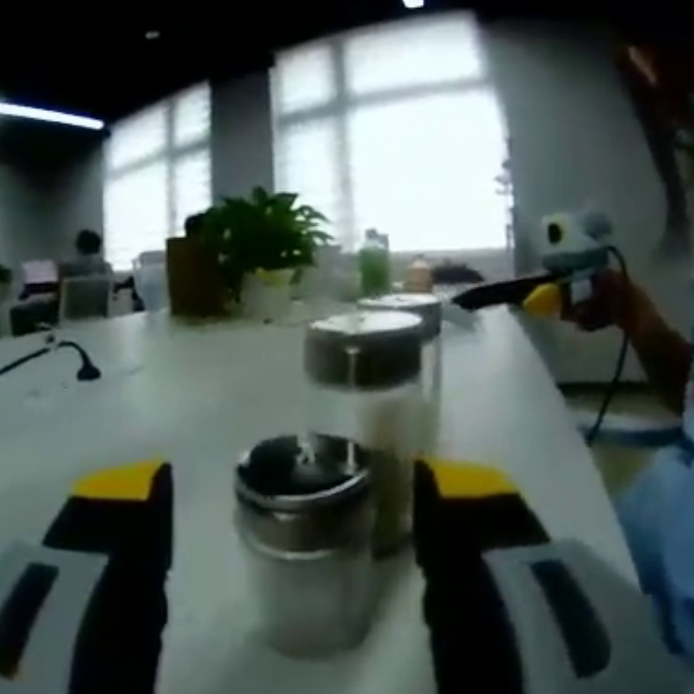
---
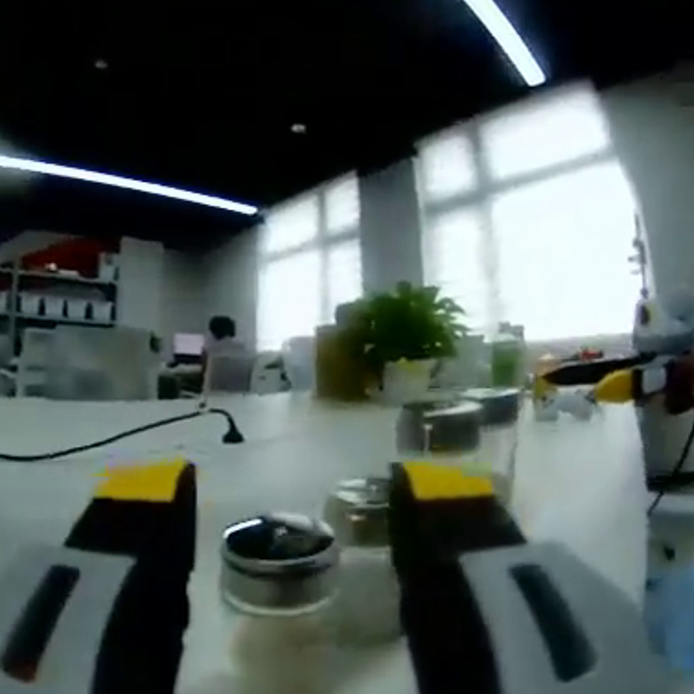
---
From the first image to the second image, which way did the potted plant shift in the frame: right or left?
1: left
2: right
2
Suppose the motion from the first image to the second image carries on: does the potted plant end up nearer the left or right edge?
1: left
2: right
2
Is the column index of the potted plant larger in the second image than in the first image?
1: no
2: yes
2
